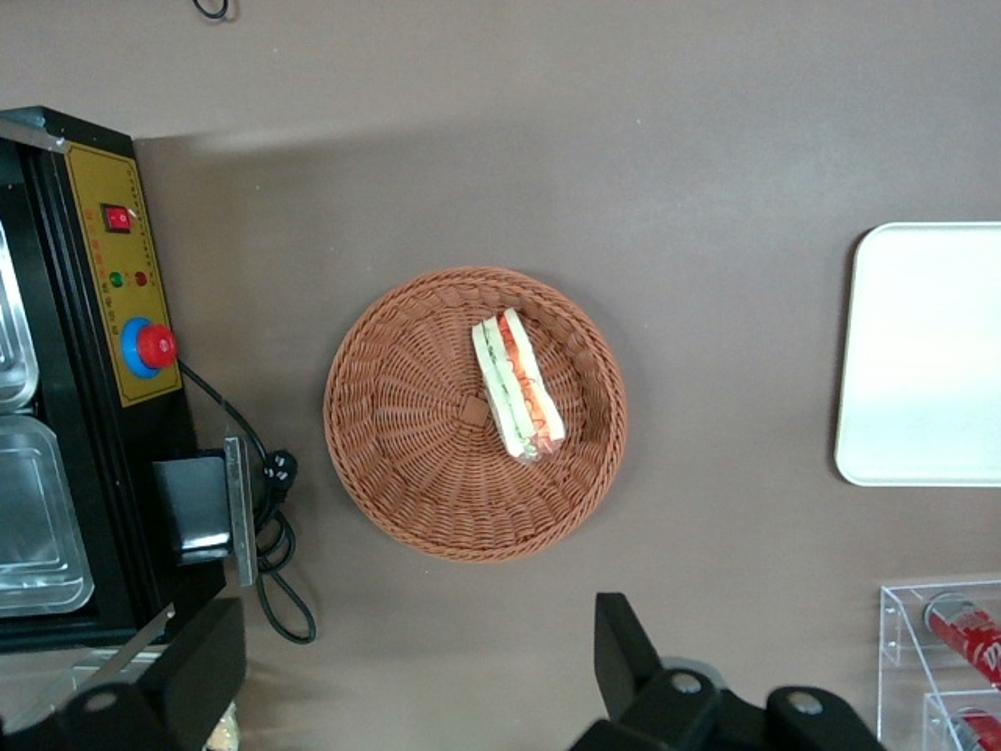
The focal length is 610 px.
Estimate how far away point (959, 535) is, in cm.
63.1
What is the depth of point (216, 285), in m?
0.624
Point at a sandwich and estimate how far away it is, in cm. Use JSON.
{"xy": [518, 384], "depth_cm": 53.8}
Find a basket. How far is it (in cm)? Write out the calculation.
Pixel: (405, 454)
Edge pixels: (324, 414), (626, 414)
Span in the image = 626 - 324 = 302 px
Real span ~ 29.0 cm
Depth = focal length * real span / span in the image = 610 * 29.0 / 302 = 58.6 cm
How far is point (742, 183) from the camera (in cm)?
58.3
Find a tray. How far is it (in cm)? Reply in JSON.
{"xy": [922, 360], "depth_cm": 60.0}
